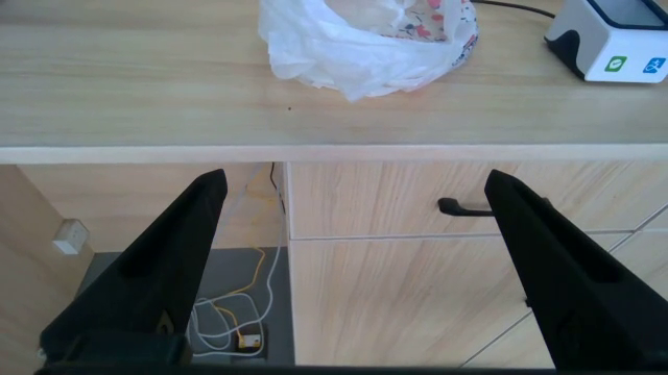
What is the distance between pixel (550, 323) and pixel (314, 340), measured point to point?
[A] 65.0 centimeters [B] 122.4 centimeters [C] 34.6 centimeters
[A] 65.0 centimeters
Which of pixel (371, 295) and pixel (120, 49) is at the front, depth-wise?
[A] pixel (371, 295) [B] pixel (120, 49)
[B] pixel (120, 49)
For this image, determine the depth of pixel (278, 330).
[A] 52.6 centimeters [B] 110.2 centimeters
[B] 110.2 centimeters
